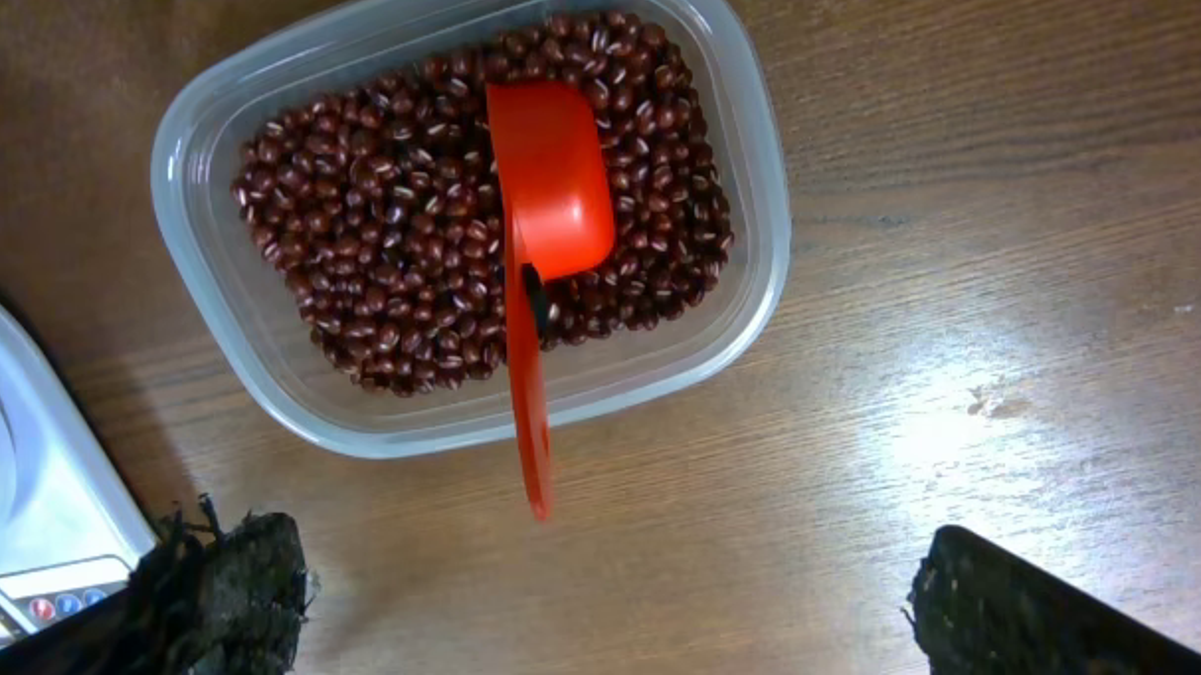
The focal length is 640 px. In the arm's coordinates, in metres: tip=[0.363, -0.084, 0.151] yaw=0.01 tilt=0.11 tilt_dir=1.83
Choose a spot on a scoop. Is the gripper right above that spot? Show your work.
Scoop: pixel (553, 177)
Going straight down, the gripper lands at: (631, 316)
Gap right in the picture ≈ -0.021 m
Gap up in the picture ≈ 0.044 m
Picture right, in the arm's axes = (cos(yaw), sin(yaw)) = (cos(0.01), sin(0.01)) = (1.000, 0.010)
Picture up, in the arm's axes = (-sin(yaw), cos(yaw)) = (-0.010, 1.000)
Move = gap right × picture right + gap up × picture up = -0.021 × (1.000, 0.010) + 0.044 × (-0.010, 1.000) = (-0.021, 0.044) m
Target = tip + move = (0.363, -0.084) + (-0.021, 0.044) = (0.342, -0.040) m
Length of the move = √((-0.021)² + 0.044²) = 0.049 m
Lined up (within 0.02 m)? 0.049 ≥ 0.02, so no
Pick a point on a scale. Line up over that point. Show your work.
Scale: pixel (74, 537)
Going straight down, the gripper lands at: (631, 316)
Gap right in the picture ≈ -0.239 m
Gap up in the picture ≈ -0.114 m
Picture right, in the arm's axes = (cos(yaw), sin(yaw)) = (cos(0.01), sin(0.01)) = (1.000, 0.010)
Picture up, in the arm's axes = (-sin(yaw), cos(yaw)) = (-0.010, 1.000)
Move = gap right × picture right + gap up × picture up = -0.239 × (1.000, 0.010) + (-0.114) × (-0.010, 1.000) = (-0.238, -0.116) m
Target = tip + move = (0.363, -0.084) + (-0.238, -0.116) = (0.125, -0.200) m
Length of the move = √((-0.238)² + (-0.116)²) = 0.265 m
Lined up before the move (within 0.02 m)? 0.265 ≥ 0.02, so no
